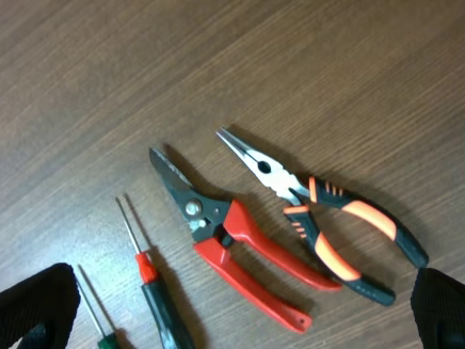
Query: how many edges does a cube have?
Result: 12 edges
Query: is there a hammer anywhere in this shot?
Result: No, there's no hammer in view.
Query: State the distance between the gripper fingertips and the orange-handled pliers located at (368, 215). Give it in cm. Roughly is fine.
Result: 15 cm
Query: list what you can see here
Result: Needle-nose pliers, red-handled cutters, two screwdriver-like tools and black gripper fingers, over a brown wood-grain surface.
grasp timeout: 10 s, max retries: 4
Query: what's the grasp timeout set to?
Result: The grasp timeout is 10 s.
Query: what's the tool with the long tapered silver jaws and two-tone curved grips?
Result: Needle-nose pliers
